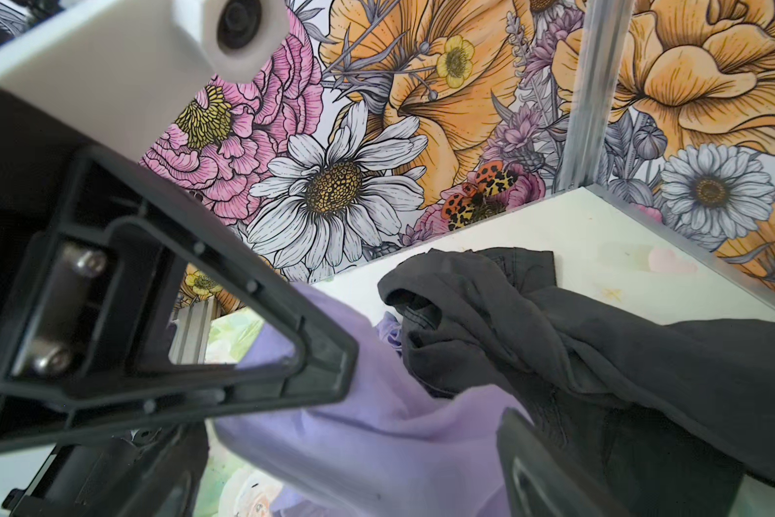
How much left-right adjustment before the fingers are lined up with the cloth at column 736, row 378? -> Maybe 12 in to the right.
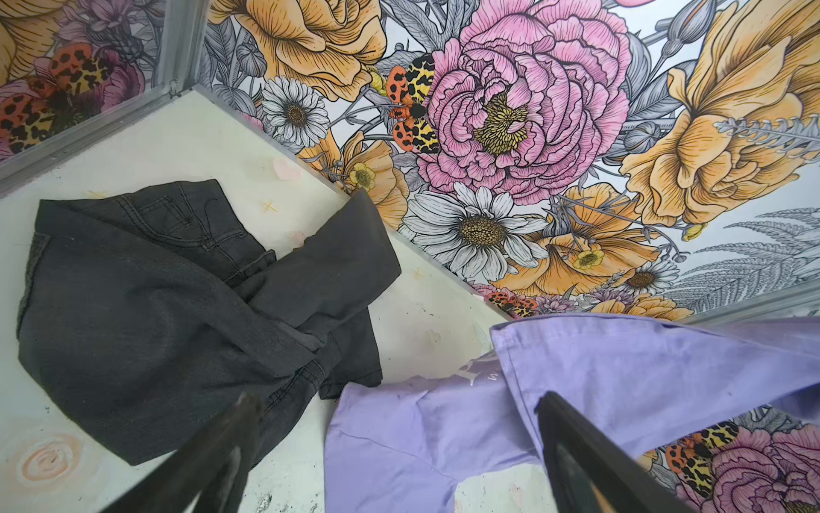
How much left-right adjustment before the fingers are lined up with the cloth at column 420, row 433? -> Maybe 1 in to the right.
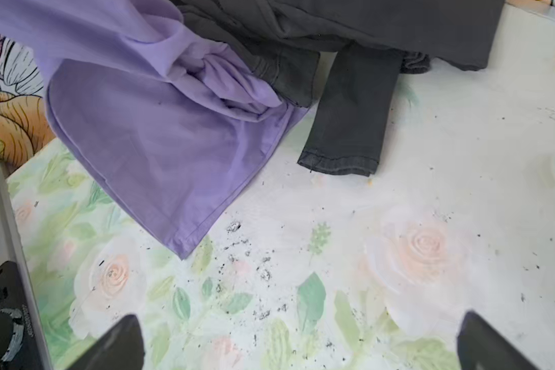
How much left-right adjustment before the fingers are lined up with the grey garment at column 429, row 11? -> Maybe 6 in to the right.
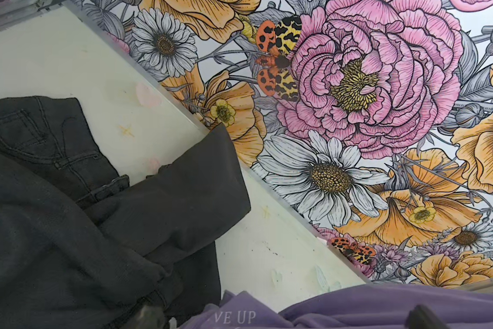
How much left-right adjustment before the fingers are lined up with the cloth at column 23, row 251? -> Maybe 10 in to the left.
